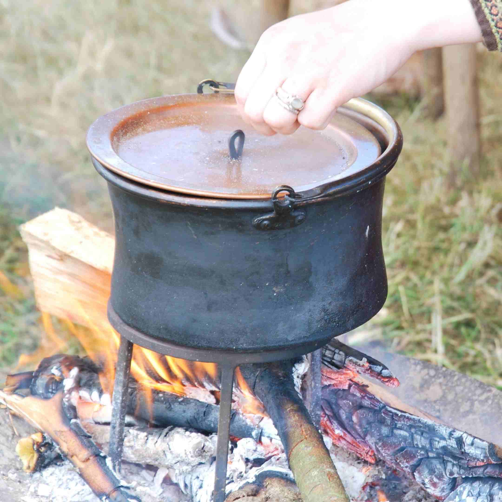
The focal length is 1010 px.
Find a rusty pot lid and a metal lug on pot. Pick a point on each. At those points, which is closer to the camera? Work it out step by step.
Rusty pot lid: at (205, 154), depth ≈ 73.9 cm
Metal lug on pot: at (281, 212), depth ≈ 64.4 cm
Comparison: 64.4 < 73.9
Closer: metal lug on pot
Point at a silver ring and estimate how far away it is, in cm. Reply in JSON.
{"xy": [289, 101], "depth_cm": 64.1}
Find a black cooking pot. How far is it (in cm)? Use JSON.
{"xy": [243, 225], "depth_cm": 66.0}
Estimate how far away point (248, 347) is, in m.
0.702
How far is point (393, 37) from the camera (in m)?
0.651
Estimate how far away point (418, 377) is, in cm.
98.4
